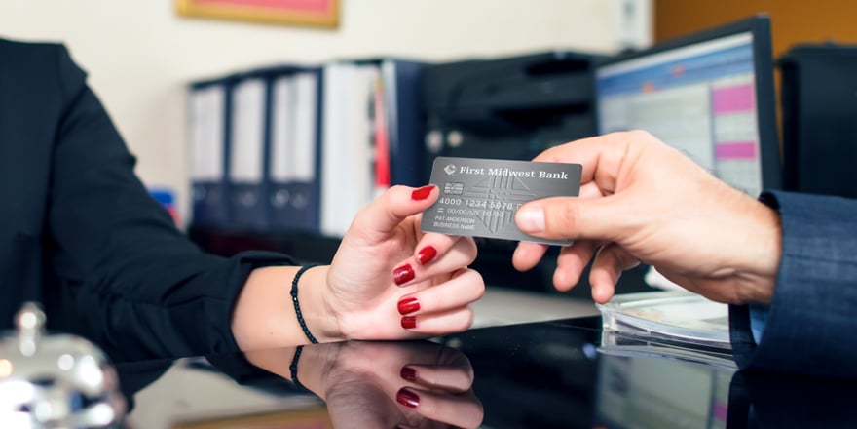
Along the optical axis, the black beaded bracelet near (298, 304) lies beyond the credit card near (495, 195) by 5.2 inches.
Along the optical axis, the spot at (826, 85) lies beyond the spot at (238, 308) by 14.2 inches.
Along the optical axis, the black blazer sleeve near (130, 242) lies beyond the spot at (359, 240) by 9.1 inches.
